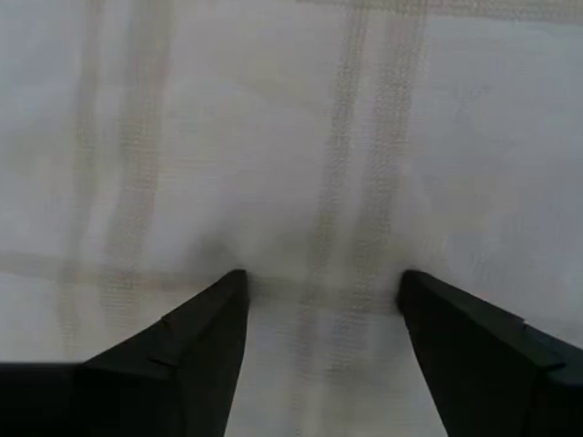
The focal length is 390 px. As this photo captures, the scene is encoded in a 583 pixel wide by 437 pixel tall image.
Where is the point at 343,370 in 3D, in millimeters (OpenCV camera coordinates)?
(15, 44, 112)

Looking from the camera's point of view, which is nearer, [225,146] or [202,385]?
[202,385]

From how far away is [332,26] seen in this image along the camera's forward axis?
100mm

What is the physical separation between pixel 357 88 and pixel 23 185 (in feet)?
0.320

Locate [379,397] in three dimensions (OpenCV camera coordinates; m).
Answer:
(0.025, 0.052, 0.113)

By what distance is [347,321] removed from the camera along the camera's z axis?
11.0cm

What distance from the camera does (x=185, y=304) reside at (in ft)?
0.268

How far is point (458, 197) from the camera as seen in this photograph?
0.104m

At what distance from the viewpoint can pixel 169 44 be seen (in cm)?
10.3

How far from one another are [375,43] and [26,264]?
11.7 cm

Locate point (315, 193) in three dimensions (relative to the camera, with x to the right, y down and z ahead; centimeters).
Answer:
(0.6, -0.7, 10.6)

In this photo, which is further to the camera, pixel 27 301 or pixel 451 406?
pixel 27 301

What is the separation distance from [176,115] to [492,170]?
0.084 metres

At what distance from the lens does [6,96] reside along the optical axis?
0.351ft

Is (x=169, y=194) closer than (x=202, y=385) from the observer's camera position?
No

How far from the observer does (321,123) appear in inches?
4.07

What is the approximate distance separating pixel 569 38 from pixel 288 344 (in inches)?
4.19

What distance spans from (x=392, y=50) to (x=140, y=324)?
0.103 m

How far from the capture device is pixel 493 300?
107mm

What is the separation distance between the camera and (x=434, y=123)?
10.2cm
